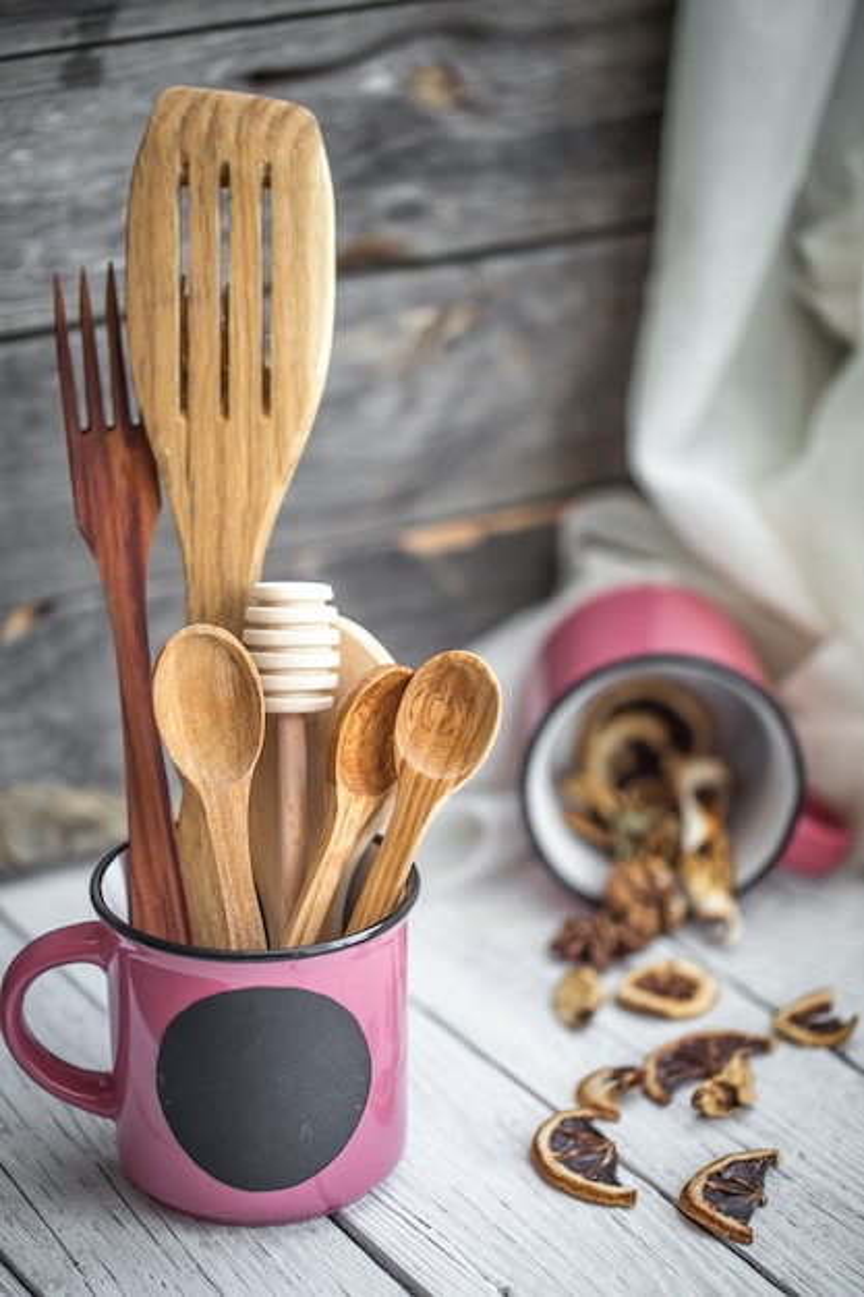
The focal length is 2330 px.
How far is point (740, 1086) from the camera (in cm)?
66.4
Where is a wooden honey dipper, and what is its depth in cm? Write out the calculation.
Position in the image: (289, 697)
Edge pixels: (276, 945), (297, 581)
Size in the image = √((297 − 276)² + (945 − 581)²) = 365 px
Physical size ≈ 9.1 cm
Depth = focal length × physical size / size in the image = 2330 × 9.1 / 365 = 58.1 cm
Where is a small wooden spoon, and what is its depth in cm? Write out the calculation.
Position in the image: (216, 759)
Edge pixels: (195, 626), (241, 945)
Size in the image = √((241 − 195)² + (945 − 626)²) = 322 px
Physical size ≈ 8.0 cm
Depth = focal length × physical size / size in the image = 2330 × 8.0 / 322 = 57.9 cm
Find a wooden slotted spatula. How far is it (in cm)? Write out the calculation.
Position in the image: (226, 342)
Edge pixels: (208, 939), (239, 94)
Size in the image = √((239 − 208)² + (939 − 94)²) = 846 px
Physical size ≈ 21.4 cm
Depth = focal length × physical size / size in the image = 2330 × 21.4 / 846 = 58.9 cm
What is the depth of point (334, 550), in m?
0.84
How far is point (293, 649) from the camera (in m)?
0.58
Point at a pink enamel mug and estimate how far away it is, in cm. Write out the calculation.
Position in the image: (722, 690)
Edge pixels: (548, 637), (846, 852)
Size in the image = √((846 − 548)² + (852 − 637)²) = 367 px
Physical size ≈ 12.5 cm
Depth = focal length × physical size / size in the image = 2330 × 12.5 / 367 = 79.4 cm
